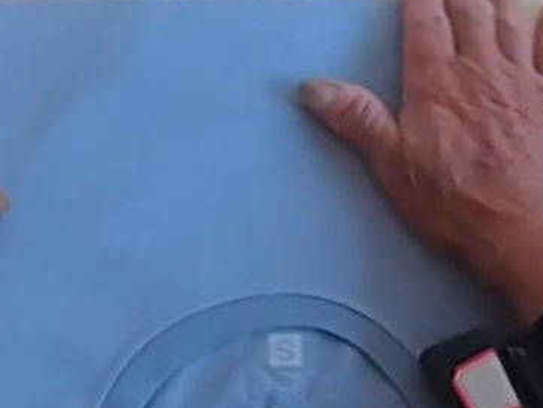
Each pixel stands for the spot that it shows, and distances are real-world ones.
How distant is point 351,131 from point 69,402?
170 millimetres

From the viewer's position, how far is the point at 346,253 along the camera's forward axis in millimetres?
408

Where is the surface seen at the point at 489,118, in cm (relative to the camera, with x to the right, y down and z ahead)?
(9.3, -3.6, 40.8)

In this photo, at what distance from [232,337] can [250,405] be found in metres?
0.030

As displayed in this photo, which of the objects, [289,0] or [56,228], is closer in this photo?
[56,228]

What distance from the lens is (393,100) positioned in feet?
1.409

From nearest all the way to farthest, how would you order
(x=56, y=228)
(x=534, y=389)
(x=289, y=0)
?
(x=534, y=389) < (x=56, y=228) < (x=289, y=0)

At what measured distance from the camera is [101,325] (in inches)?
15.42

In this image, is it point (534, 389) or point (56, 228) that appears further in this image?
point (56, 228)

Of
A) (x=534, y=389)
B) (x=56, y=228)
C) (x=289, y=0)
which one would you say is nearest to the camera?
(x=534, y=389)

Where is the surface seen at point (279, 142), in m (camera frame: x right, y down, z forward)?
(0.003, -0.028, 0.425)

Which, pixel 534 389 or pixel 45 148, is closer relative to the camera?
pixel 534 389

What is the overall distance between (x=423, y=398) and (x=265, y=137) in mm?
134

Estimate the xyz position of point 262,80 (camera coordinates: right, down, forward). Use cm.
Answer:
(-0.5, -5.7, 43.4)

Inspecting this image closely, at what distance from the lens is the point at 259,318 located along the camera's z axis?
397 mm

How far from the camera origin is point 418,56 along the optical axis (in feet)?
1.415

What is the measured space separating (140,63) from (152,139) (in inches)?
1.51

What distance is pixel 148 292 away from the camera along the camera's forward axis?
15.71 inches

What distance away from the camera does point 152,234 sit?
0.409m

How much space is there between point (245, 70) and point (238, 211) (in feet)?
0.225

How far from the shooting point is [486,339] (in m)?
0.373

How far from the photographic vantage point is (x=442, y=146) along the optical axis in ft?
1.306

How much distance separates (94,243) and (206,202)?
0.053 metres
